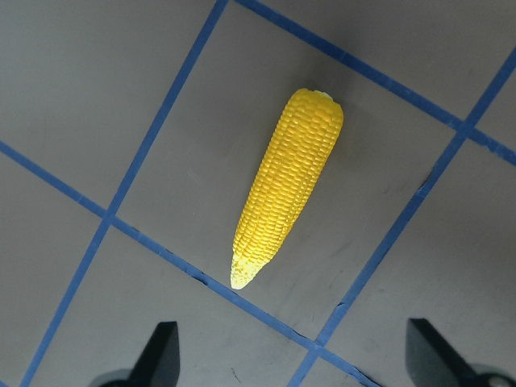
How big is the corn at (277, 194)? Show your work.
Actual size ≈ 18.4 cm
Edge pixels: (234, 289), (324, 93)
Apparent size = √((324 − 234)² + (289 − 93)²) = 216 px
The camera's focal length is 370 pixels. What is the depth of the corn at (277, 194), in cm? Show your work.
Depth = focal length × actual size ÷ apparent size = 370 × 18.4 ÷ 216 = 31.5 cm
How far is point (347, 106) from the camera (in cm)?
32.7
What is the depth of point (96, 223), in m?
0.374
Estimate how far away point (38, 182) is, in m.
0.378
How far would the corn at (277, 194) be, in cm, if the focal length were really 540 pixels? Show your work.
Depth = focal length × actual size ÷ apparent size = 540 × 18.4 ÷ 216 = 46.0 cm
